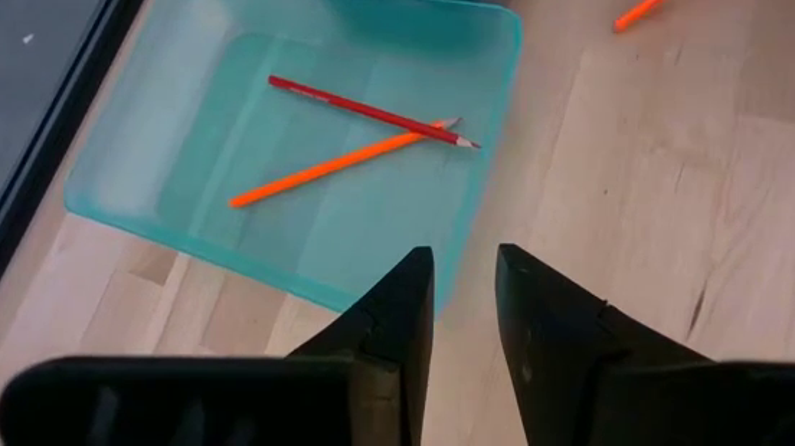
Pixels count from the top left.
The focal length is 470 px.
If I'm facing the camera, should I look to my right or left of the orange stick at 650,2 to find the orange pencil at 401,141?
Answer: right
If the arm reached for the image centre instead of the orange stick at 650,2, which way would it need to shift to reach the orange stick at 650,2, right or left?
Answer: right
